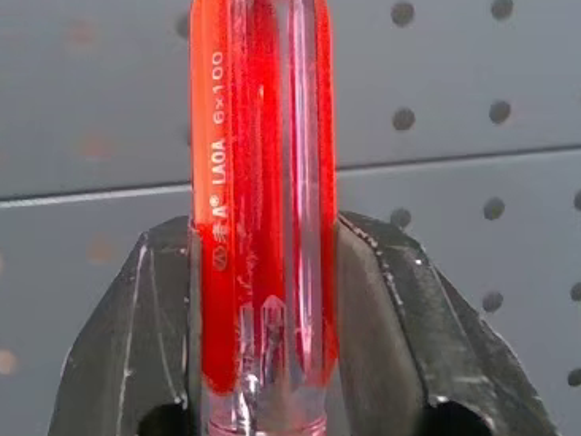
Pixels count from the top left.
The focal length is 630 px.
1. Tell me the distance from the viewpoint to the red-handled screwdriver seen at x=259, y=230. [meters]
0.098
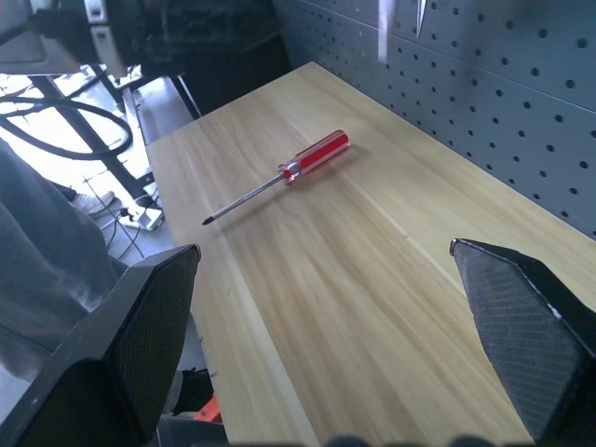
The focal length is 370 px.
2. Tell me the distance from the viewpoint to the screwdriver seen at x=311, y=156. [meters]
0.393
